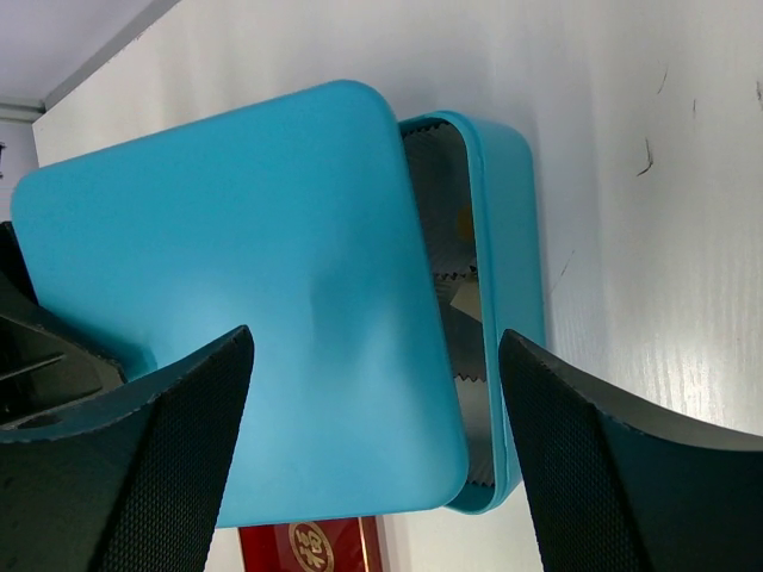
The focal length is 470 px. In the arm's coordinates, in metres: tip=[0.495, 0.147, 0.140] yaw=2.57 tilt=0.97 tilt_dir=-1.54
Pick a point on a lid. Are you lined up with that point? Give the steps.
Lid: pixel (266, 217)
Spot straight below the gripper: (473, 313)
Gap right in the picture ~ -0.061 m
Gap up in the picture ~ 0.040 m
Picture right, in the arm's axes = (cos(yaw), sin(yaw)) = (cos(2.57), sin(2.57)) = (-0.841, 0.541)
Picture up, in the arm's axes = (-sin(yaw), cos(yaw)) = (-0.541, -0.841)
Move = gap right * picture right + gap up * picture up = -0.061 * (-0.841, 0.541) + 0.040 * (-0.541, -0.841) = (0.030, -0.067) m
Target = tip + move = (0.495, 0.147) + (0.030, -0.067) = (0.525, 0.080) m
Length of the move = sqrt(0.030**2 + (-0.067)**2) = 0.073 m
Lined up (within 0.02 m)? 0.073 >= 0.02, so no
